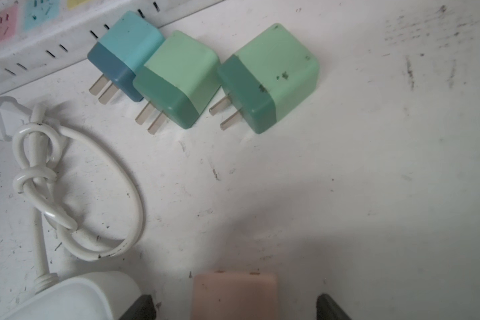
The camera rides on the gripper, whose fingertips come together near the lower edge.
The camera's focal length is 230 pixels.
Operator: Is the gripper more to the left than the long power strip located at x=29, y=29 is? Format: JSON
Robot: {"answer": false}
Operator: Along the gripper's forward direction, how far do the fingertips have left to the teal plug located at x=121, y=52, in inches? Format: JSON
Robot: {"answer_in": 4.3}
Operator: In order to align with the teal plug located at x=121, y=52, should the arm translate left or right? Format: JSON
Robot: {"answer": "left"}
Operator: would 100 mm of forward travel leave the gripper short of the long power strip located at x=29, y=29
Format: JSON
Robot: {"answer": true}
